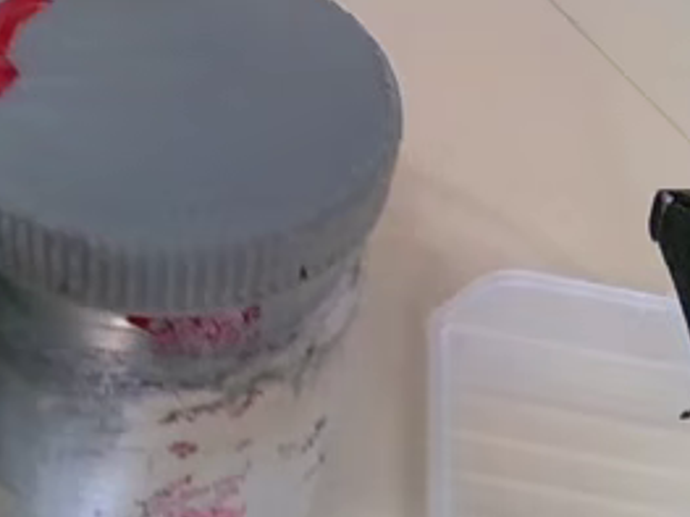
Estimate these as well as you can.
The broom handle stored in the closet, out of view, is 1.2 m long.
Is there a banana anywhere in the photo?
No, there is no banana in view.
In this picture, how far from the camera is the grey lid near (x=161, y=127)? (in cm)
approximately 9.3 centimeters
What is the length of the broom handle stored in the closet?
1.2 m
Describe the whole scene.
A silvery jar with a ridged grey lid and worn red and dark markings stands on the left of a pale beige surface. To its lower right lies a translucent plastic item with a rounded rim and parallel ridges. Part of a black object, probably the gripper, pokes in from the right edge.
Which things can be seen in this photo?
A jar with a grey screw-on lid, a translucent ridged plastic item, part of a black object at the right edge, and a pale beige surface beneath them.
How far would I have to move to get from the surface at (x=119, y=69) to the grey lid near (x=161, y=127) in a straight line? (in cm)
approximately 0.9 centimeters
